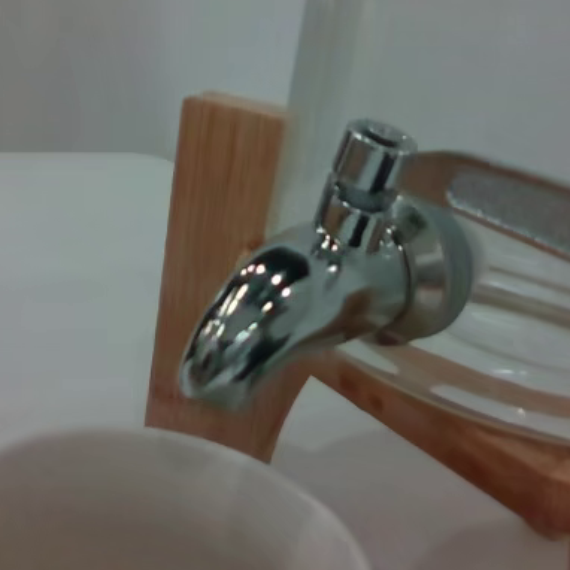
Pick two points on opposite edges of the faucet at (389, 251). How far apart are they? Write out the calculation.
Physical size: about 5.2 cm
Opposite edges: (345, 131), (421, 338)
Apparent size = sqrt((421 - 345)^2 + (338 - 131)^2) = 221 px
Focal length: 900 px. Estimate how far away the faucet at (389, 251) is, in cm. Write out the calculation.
Distance = focal length * physical size / apparent size = 900 * 5.2 / 221 = 21.2 cm
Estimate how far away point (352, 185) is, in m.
0.193
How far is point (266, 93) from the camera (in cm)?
64.0
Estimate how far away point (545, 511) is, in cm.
20.3
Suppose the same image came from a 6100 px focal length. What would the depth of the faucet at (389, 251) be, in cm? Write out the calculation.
Distance = focal length * physical size / apparent size = 6100 * 5.2 / 221 = 143.5 cm
